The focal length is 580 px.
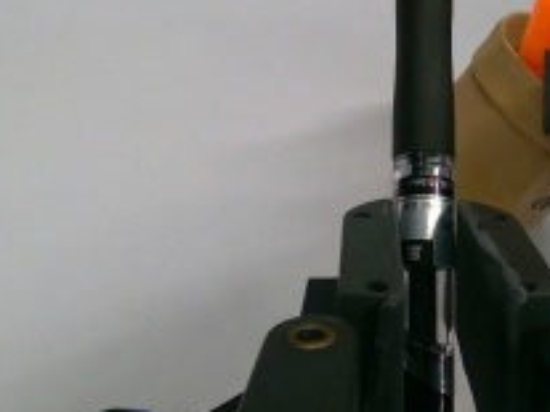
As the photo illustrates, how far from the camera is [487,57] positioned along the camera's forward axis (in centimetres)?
21.4

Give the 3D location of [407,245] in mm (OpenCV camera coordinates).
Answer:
(20, 6, 86)

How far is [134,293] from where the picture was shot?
0.620 feet

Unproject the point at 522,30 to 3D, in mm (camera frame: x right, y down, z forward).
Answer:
(103, -74, 230)

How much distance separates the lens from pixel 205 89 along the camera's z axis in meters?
0.261

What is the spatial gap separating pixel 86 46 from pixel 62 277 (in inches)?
4.37

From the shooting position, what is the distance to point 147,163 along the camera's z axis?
225 millimetres

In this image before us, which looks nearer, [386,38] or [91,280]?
[91,280]

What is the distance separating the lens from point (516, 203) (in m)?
0.222

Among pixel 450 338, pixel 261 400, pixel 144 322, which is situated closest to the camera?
pixel 261 400

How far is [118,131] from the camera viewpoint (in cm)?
23.1

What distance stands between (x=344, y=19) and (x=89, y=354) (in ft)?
0.784

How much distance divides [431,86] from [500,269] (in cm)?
3.4

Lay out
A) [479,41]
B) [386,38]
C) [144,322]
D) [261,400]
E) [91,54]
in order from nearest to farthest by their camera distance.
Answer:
[261,400] → [144,322] → [91,54] → [386,38] → [479,41]

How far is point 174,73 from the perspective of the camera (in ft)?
0.858

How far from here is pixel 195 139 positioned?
0.787ft

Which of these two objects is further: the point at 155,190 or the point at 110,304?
the point at 155,190

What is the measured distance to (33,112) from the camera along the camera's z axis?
0.225 metres

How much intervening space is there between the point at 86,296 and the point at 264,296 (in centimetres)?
5.5

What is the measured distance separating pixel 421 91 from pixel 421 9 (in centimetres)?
1.5

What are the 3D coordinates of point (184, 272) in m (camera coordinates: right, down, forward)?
(-0.029, 0.022, 0.199)

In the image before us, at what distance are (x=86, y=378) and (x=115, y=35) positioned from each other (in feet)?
0.509

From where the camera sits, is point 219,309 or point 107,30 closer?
point 219,309
